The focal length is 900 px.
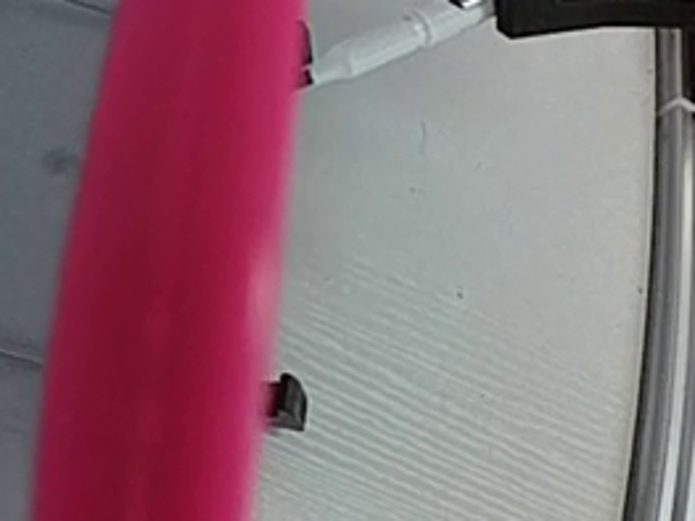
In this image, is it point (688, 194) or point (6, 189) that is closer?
point (6, 189)

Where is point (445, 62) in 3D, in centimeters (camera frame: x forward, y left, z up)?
(44.9, -5.1, 9.9)

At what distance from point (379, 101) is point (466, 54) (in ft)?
0.236

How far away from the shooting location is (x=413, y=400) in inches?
14.28

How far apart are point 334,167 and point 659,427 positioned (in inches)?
7.94

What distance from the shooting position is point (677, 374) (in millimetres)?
434

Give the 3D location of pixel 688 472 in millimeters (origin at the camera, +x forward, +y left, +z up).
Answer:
(412, -167, -103)

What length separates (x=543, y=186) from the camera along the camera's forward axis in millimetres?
449

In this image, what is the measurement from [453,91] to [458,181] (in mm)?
51

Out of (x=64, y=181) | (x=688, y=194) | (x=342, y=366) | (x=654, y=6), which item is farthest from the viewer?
(x=688, y=194)

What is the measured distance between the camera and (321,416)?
340 mm

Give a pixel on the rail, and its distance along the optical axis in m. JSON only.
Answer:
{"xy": [693, 445], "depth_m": 0.420}

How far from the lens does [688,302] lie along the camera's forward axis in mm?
459

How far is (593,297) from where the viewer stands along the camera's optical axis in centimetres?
43.7

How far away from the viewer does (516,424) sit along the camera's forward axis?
1.259ft

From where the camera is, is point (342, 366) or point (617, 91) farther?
point (617, 91)

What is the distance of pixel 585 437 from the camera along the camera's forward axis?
40.1cm

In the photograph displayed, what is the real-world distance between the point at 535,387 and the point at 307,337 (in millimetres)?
114
